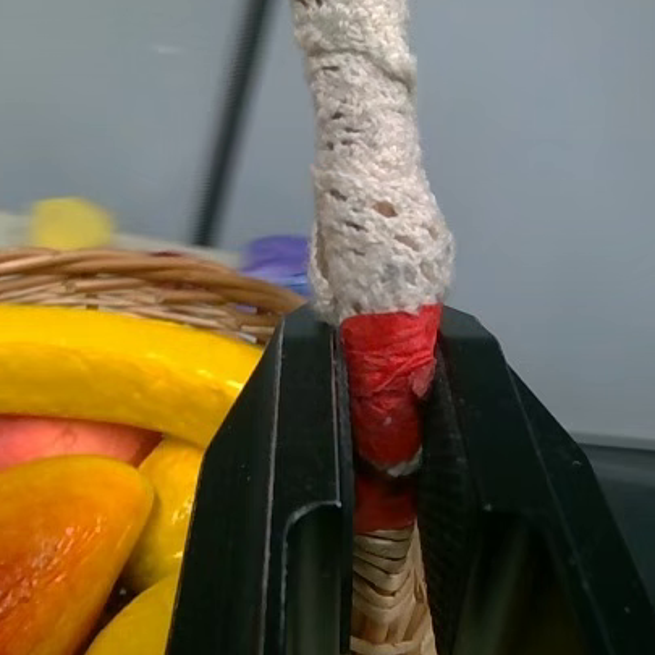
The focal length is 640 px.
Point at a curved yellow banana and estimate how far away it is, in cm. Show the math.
Position in the image: (2, 358)
Endpoints: (39, 414), (54, 307)
Size in the image = sqrt((54 - 39)**2 + (414 - 307)**2) = 108 px
Actual size ~ 3.3 cm
Distance from the camera = focal length * actual size / size in the image = 640 * 3.3 / 108 = 19.6 cm
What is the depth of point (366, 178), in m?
0.08
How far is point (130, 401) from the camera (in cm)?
19.0
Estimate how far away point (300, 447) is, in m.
0.06
